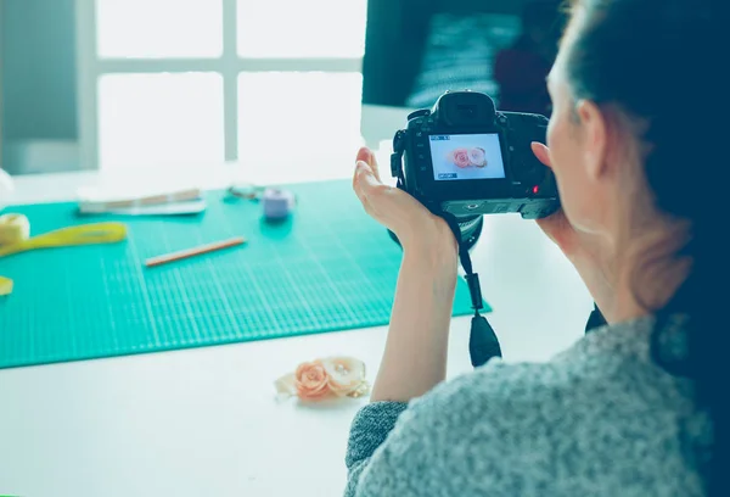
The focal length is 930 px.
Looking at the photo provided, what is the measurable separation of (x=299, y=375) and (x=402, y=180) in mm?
256

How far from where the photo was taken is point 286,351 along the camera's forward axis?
112 centimetres

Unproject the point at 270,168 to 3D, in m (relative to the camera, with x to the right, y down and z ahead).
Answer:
(-0.18, -0.16, 1.81)

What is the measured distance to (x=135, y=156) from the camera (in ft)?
9.79

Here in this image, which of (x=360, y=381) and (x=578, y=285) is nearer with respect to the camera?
(x=360, y=381)

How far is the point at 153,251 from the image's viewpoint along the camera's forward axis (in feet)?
4.49

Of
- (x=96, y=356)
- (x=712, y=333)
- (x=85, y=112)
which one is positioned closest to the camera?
(x=712, y=333)

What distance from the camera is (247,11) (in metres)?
2.93

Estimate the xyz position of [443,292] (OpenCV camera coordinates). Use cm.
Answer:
(7, 4, 87)

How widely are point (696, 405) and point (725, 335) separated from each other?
5cm

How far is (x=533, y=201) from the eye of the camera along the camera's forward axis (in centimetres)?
95

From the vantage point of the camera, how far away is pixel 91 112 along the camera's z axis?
2.54 m

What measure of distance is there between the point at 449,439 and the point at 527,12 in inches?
43.2

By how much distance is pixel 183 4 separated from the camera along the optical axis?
2.88 metres

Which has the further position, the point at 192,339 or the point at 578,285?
the point at 578,285

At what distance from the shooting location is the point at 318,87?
3203mm

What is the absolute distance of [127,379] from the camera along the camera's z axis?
1042 mm

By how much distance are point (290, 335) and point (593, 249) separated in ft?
1.36

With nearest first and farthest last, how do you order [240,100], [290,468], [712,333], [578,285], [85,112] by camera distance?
[712,333] < [290,468] < [578,285] < [85,112] < [240,100]

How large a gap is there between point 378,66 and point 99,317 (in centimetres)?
67

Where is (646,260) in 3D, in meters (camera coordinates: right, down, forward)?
(0.18, 0.01, 0.59)

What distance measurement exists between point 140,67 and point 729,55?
92.7 inches
